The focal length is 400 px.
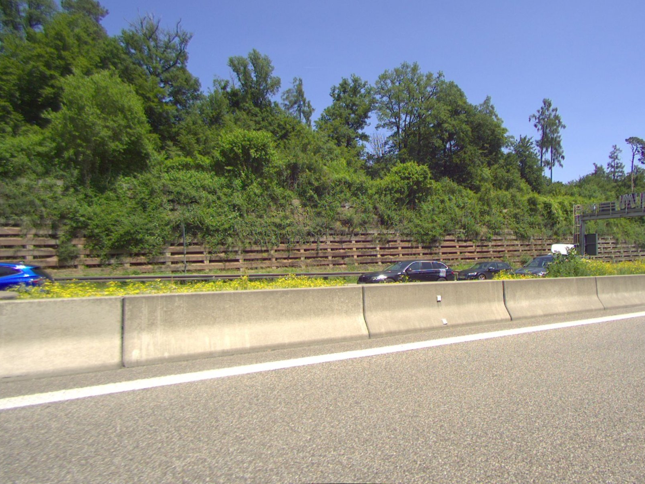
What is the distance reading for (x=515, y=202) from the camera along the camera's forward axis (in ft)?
145

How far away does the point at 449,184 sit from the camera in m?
40.3

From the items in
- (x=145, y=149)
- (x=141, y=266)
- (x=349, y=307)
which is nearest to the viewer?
(x=349, y=307)

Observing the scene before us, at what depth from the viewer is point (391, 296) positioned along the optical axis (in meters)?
6.90

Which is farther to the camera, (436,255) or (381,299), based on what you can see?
(436,255)

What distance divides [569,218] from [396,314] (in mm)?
45737

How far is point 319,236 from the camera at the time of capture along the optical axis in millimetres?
32175

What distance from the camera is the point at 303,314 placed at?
6128mm

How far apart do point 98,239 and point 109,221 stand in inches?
46.8

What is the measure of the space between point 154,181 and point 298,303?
81.0 feet

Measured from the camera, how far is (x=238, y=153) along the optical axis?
3010cm

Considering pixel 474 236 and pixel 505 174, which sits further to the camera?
pixel 505 174

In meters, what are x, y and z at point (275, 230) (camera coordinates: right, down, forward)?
(-3.48, -0.81, 30.49)

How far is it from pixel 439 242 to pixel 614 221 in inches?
1347

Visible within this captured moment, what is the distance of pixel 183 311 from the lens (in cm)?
537

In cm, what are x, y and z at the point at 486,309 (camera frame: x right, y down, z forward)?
(331, 132, 779)

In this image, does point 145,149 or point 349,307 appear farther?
point 145,149

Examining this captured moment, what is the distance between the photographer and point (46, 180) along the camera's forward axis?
82.2 ft

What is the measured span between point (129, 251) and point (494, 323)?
2456 cm

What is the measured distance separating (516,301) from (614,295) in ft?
12.9

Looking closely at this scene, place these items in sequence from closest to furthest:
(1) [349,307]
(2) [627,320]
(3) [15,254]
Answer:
(1) [349,307]
(2) [627,320]
(3) [15,254]

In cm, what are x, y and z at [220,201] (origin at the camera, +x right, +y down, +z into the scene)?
(-729, -279, 2926)

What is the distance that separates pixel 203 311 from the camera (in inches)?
218
